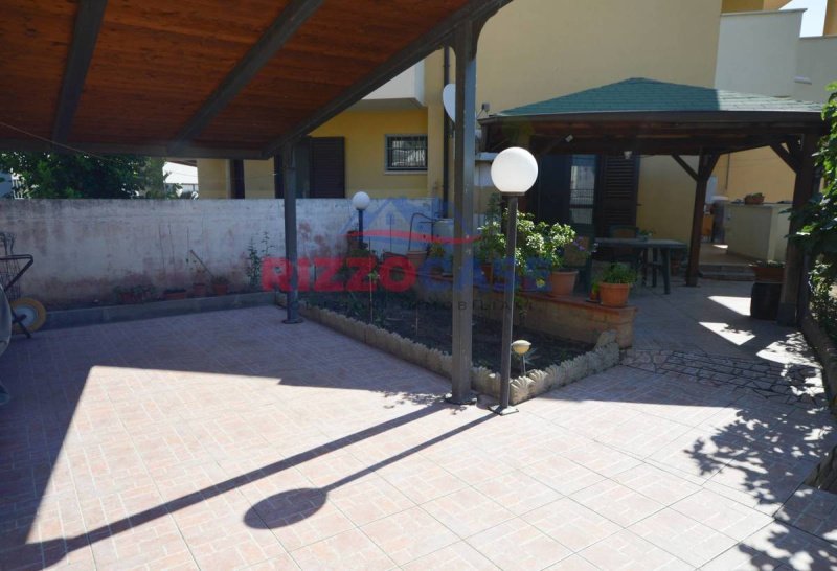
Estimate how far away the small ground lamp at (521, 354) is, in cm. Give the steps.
Opposite edges: (527, 340), (521, 374)
Real span ≈ 34.4 cm
Span in the image = sqrt((527 - 521)^2 + (374 - 340)^2) = 35 px
Focal length ≈ 510 px
Distance from the camera = focal length * real span / span in the image = 510 * 34.4 / 35 = 501.3 cm
